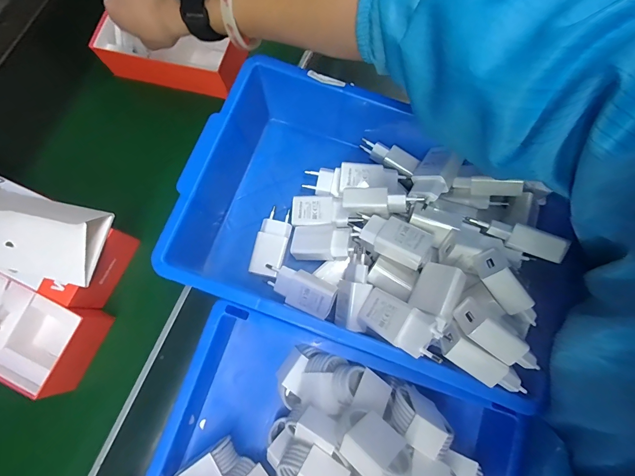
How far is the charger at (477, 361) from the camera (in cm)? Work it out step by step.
Edges: (445, 328), (525, 393)
Physical size ≈ 8.5 cm
Apparent size = √((525 - 445)² + (393 - 328)²) = 103 px
Focal length ≈ 330 px
Depth = focal length × physical size / apparent size = 330 × 8.5 / 103 = 27.2 cm
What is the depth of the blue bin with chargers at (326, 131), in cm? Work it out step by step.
Edges: (192, 149), (577, 296)
Physical size ≈ 42.5 cm
Apparent size = √((577 - 192)² + (296 - 149)²) = 412 px
Depth = focal length × physical size / apparent size = 330 × 42.5 / 412 = 34.0 cm
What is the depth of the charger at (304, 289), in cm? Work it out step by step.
Edges: (275, 277), (333, 303)
Physical size ≈ 6.8 cm
Apparent size = √((333 - 275)² + (303 - 277)²) = 64 px
Depth = focal length × physical size / apparent size = 330 × 6.8 / 64 = 35.1 cm
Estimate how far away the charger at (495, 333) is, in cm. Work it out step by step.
Edges: (456, 306), (538, 368)
Physical size ≈ 8.6 cm
Apparent size = √((538 - 456)² + (368 - 306)²) = 103 px
Depth = focal length × physical size / apparent size = 330 × 8.6 / 103 = 27.6 cm
